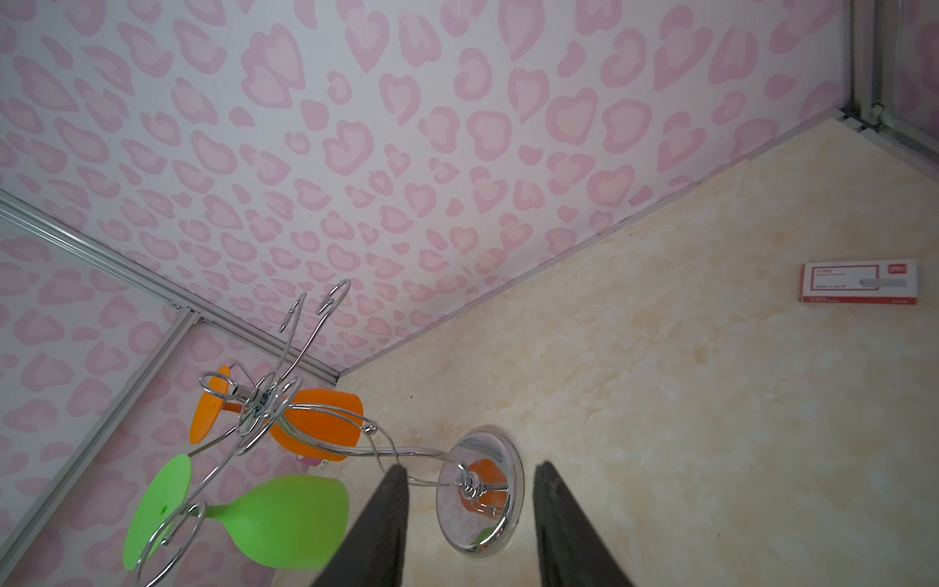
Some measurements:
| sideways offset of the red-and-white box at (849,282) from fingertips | right: 37 centimetres |
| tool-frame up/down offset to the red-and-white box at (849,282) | down: 4 centimetres |
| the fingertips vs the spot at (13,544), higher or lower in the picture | higher |
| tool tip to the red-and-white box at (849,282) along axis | 22 centimetres |
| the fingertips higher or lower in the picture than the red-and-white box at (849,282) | lower |
